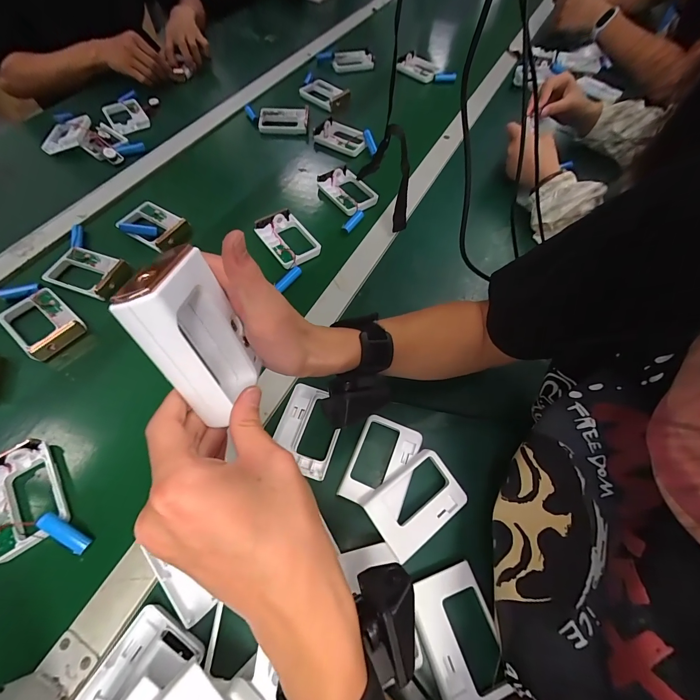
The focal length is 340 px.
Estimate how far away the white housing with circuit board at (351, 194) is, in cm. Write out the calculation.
Edge pixels: (323, 173), (365, 210)
True size ≈ 9.6 cm
Size in the image = √((365 - 323)² + (210 - 173)²) = 56 px
Depth = focal length × true size / size in the image = 340 × 9.6 / 56 = 58.3 cm
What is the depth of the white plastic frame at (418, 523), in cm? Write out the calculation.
Edge pixels: (380, 534), (451, 474)
True size ≈ 9.3 cm
Size in the image = √((451 - 380)² + (534 - 474)²) = 93 px
Depth = focal length × true size / size in the image = 340 × 9.3 / 93 = 34.0 cm
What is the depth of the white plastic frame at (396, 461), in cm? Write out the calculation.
Edge pixels: (395, 422), (361, 504)
True size ≈ 9.4 cm
Size in the image = √((395 - 361)² + (504 - 422)²) = 89 px
Depth = focal length × true size / size in the image = 340 × 9.4 / 89 = 35.9 cm
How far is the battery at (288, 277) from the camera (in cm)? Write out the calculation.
Edge pixels: (300, 267), (277, 290)
True size ≈ 4.6 cm
Size in the image = √((300 - 277)² + (290 - 267)²) = 33 px
Depth = focal length × true size / size in the image = 340 × 4.6 / 33 = 47.4 cm
